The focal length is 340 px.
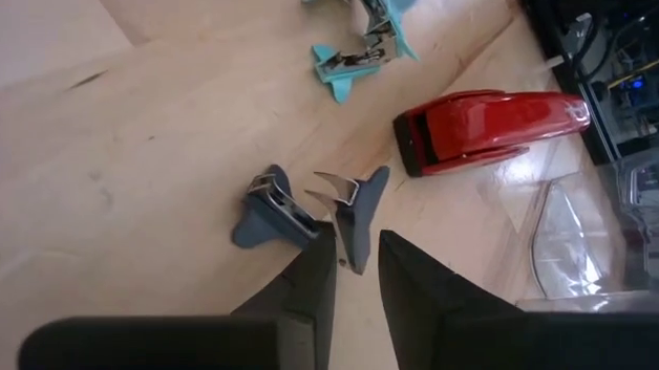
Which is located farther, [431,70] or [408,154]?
[431,70]

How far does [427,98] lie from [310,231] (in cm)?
15.0

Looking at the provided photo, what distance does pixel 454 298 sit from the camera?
64mm

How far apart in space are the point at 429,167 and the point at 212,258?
126 mm

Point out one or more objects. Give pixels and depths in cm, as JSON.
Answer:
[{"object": "small dark grey staple remover", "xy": [270, 210], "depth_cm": 12.6}]

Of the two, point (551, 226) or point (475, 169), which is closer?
point (475, 169)

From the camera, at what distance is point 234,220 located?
0.414 ft

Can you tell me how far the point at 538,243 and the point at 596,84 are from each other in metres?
0.34

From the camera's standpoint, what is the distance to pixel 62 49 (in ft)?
0.34

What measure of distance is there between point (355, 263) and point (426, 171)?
0.283ft

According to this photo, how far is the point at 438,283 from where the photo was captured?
0.230 feet

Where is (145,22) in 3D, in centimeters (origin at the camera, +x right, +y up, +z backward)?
(-6.6, 5.8, -12.1)

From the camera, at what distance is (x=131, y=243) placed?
10.3cm

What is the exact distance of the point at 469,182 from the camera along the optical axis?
247 mm

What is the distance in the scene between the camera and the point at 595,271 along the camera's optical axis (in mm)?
390

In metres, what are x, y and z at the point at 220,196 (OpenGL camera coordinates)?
(-0.040, -0.004, -0.125)

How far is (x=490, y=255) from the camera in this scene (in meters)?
0.24
